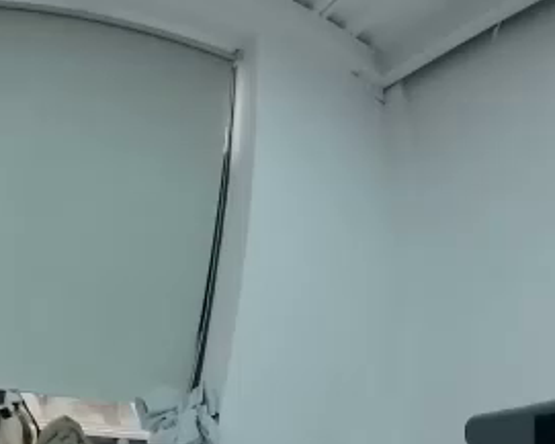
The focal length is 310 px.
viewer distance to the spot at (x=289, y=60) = 5.7 ft.
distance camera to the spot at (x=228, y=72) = 5.8 ft.
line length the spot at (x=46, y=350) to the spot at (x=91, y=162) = 2.8 ft.
